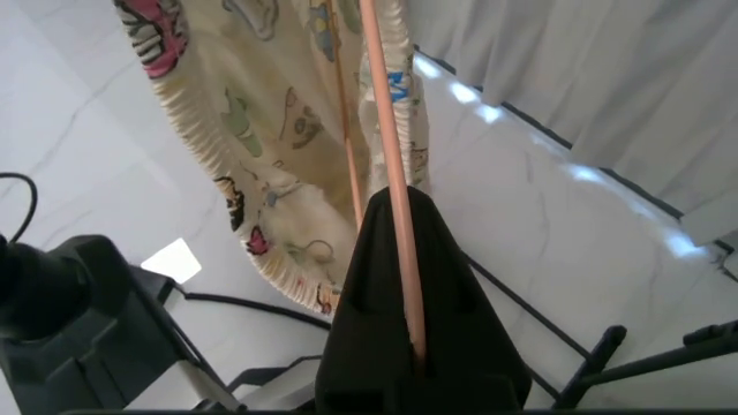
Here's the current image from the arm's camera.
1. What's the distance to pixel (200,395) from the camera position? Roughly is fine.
Approximately 0.4 metres
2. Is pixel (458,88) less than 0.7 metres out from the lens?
Nope
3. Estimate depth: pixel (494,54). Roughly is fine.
Approximately 1.3 metres
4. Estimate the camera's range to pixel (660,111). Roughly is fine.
Approximately 1.1 metres
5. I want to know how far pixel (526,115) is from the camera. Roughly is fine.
Approximately 1.4 metres
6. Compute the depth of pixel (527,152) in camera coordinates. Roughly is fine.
Approximately 1.4 metres
